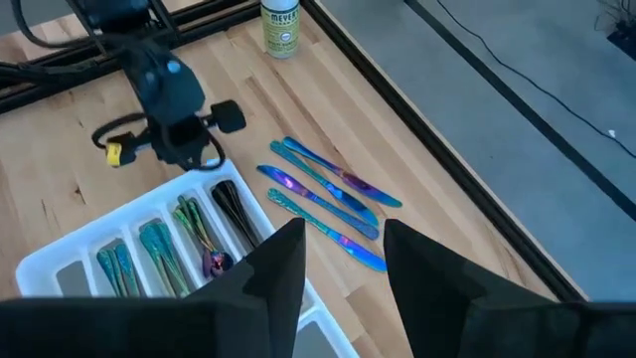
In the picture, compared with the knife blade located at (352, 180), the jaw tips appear lower.
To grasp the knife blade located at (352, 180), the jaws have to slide right.
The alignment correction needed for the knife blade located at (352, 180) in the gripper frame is 0.049 m to the right and 0.141 m down.
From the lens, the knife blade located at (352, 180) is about 0.546 m away.
